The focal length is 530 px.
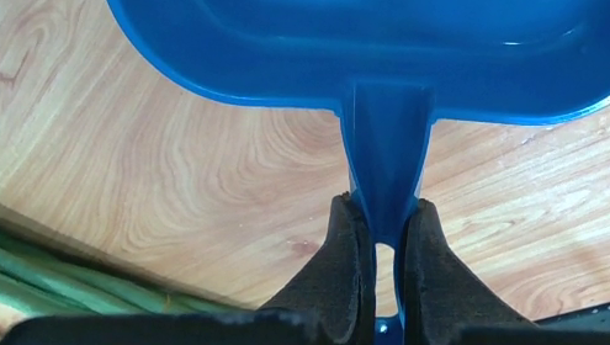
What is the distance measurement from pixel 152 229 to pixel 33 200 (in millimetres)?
59

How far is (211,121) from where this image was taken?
0.21 m

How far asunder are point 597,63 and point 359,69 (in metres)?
0.05

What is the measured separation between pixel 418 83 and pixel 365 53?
0.02 meters

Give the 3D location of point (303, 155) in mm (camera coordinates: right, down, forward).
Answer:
(0, -7, 209)

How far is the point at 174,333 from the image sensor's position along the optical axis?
0.115ft

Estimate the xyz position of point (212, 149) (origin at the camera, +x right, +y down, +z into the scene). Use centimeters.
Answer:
(-3.6, -0.9, 22.0)

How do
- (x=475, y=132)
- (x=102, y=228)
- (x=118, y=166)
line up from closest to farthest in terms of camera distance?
(x=475, y=132) → (x=118, y=166) → (x=102, y=228)

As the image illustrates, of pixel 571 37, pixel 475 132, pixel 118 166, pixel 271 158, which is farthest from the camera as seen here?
pixel 118 166

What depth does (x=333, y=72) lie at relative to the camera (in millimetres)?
121

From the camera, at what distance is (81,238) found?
0.31 meters

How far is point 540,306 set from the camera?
0.26 m

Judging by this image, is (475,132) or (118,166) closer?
(475,132)

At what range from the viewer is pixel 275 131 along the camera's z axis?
0.662ft

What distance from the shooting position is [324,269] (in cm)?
9.2

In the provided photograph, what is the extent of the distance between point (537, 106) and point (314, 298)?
0.06 meters

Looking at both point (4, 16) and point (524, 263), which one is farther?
point (524, 263)

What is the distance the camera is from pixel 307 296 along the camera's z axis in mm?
80

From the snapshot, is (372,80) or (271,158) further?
(271,158)

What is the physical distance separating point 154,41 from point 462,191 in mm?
131

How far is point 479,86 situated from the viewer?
113 mm

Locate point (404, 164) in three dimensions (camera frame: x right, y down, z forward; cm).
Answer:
(2.3, -0.2, 11.9)

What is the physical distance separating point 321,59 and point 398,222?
42 mm
